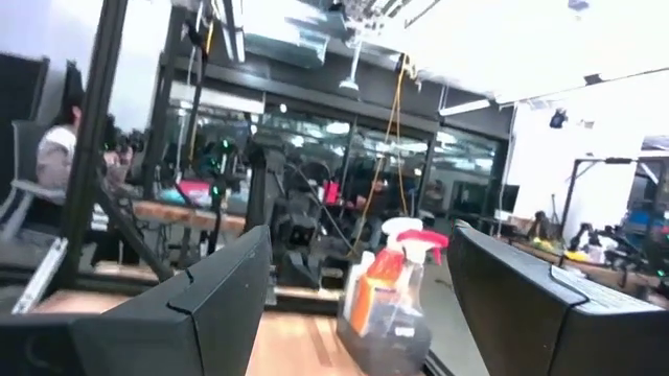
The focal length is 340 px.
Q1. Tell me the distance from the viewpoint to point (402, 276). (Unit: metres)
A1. 0.64 meters

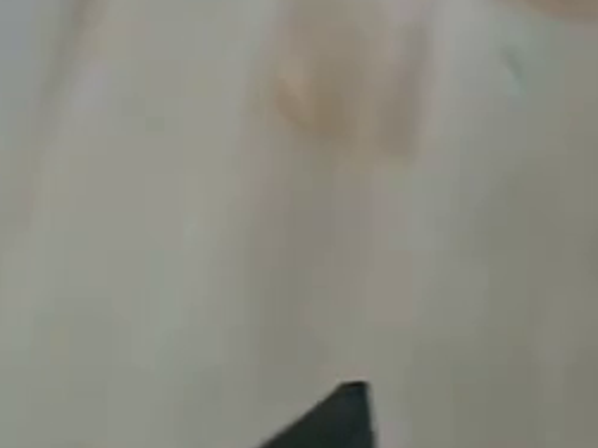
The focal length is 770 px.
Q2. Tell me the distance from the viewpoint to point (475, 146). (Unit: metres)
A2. 0.19 meters

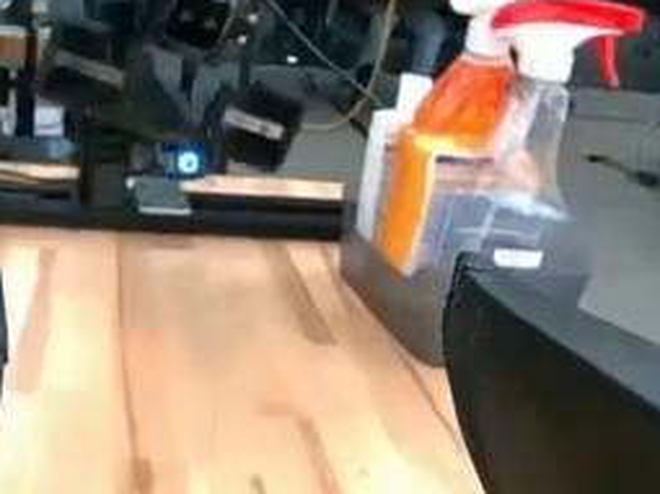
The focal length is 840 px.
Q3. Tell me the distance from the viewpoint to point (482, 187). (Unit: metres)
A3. 0.65 meters

